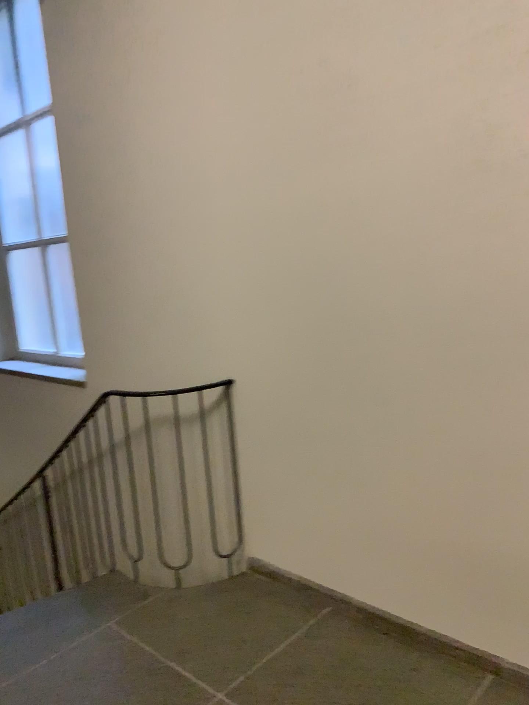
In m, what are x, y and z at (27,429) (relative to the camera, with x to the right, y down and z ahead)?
(-1.74, 0.63, 4.33)

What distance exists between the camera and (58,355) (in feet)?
14.0

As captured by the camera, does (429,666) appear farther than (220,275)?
No

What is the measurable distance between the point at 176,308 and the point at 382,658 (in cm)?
174

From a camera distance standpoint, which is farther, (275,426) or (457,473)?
(275,426)

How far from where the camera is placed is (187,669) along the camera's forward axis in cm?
210

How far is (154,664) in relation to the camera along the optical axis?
2.14 m

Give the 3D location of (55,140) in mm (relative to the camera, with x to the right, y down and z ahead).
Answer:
(-1219, -1197, 3424)

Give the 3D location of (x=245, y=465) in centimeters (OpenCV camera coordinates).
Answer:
(-8, 56, 271)

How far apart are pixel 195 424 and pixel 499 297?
5.53ft

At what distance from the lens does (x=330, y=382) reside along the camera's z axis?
2.29m

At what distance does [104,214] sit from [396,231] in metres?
1.81

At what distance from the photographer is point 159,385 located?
10.1 feet

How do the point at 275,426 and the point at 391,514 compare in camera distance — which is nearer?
the point at 391,514

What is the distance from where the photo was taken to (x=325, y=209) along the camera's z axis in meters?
2.16

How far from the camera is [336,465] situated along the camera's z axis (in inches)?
91.7

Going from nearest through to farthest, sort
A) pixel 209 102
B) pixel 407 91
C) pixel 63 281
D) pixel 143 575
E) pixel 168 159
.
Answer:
pixel 407 91
pixel 209 102
pixel 168 159
pixel 143 575
pixel 63 281

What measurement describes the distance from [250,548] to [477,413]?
138cm

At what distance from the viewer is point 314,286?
2.26m

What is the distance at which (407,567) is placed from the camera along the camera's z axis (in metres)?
2.16

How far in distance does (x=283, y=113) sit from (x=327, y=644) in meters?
2.00

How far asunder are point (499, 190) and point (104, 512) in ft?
9.53

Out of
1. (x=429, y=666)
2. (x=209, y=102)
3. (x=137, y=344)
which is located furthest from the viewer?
(x=137, y=344)
